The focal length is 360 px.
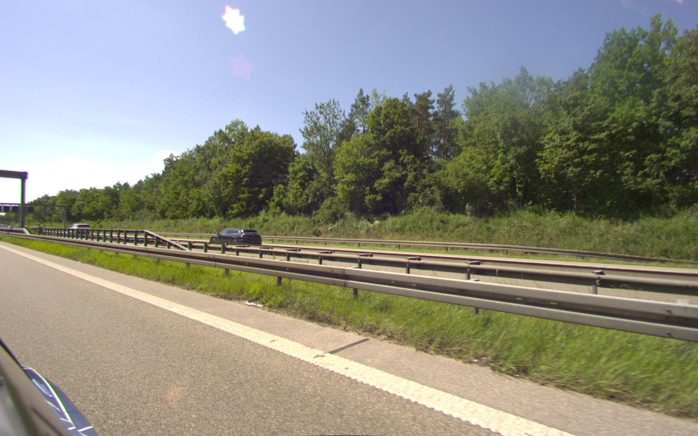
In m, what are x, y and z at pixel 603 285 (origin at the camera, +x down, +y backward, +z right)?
(0.99, -5.44, 3.90)

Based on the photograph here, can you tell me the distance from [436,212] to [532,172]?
850 centimetres

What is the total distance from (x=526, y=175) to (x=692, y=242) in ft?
35.3

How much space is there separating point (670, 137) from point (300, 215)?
3550 cm

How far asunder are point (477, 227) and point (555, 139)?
8.57 metres

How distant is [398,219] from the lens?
34944 millimetres

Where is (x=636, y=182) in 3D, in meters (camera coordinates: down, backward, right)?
(-2.14, -22.98, 18.58)

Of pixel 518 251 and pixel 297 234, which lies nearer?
pixel 518 251

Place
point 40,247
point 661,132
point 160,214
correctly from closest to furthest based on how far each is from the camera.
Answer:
point 40,247 → point 661,132 → point 160,214

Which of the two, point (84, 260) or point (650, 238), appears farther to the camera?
point (650, 238)

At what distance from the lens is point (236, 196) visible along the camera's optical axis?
60.1 meters

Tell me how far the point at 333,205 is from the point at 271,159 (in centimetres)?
1939

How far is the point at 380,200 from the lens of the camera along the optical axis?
3640 centimetres

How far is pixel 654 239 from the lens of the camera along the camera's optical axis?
20.5 metres

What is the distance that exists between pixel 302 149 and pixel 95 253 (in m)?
35.1

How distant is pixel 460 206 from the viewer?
33078 millimetres

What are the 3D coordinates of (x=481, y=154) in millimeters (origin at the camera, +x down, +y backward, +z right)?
(-5277, -31514, 11941)

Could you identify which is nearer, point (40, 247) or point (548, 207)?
point (40, 247)

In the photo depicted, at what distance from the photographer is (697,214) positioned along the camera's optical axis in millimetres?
22243

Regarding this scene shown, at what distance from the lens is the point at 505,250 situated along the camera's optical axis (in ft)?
73.4

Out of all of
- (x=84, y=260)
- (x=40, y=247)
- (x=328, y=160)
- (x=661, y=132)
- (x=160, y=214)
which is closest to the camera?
(x=84, y=260)

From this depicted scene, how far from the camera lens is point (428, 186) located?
39736mm

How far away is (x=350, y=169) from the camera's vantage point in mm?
38606
